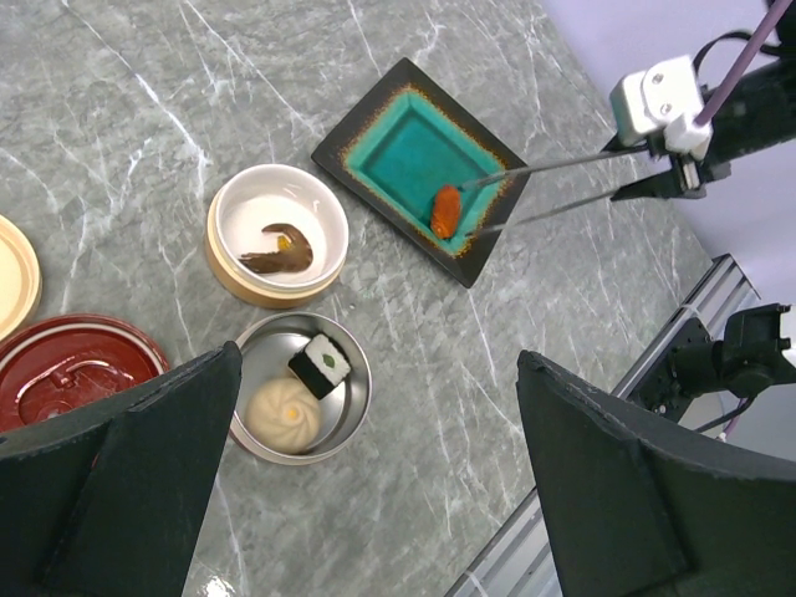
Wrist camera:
Q: Which is closer to the end-of-arm tool, the white bowl near x=269, y=193 or the steel bowl near x=271, y=341?
A: The steel bowl.
Q: How far away is the pale round bun near x=282, y=413 from the hand's fingertips?
A: About 9.1 inches.
